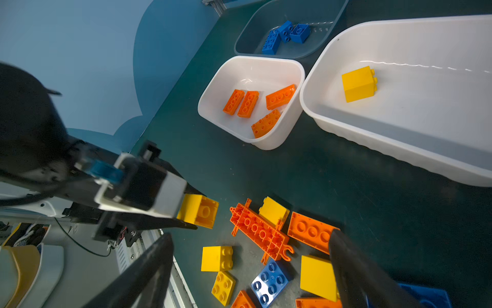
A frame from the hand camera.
the yellow brick fingertip range - 112 millimetres
